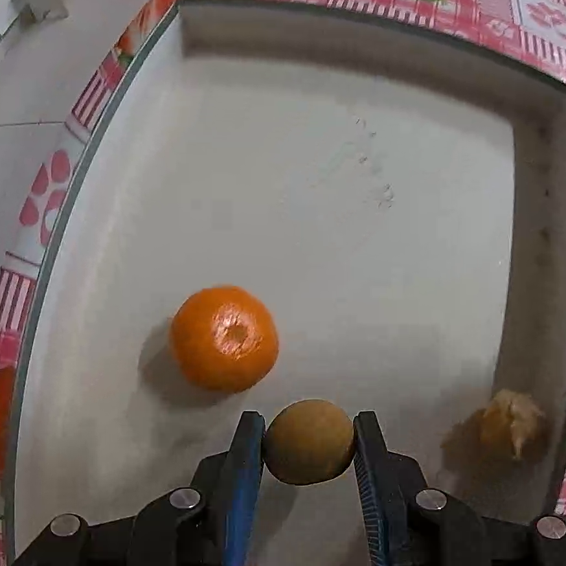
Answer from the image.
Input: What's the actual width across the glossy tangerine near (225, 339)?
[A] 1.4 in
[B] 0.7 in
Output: A
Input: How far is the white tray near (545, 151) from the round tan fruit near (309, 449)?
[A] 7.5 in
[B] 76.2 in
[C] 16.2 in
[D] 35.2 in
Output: A
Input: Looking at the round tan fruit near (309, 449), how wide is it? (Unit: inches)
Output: 1.0 in
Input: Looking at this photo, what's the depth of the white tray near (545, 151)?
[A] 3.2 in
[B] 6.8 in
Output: B
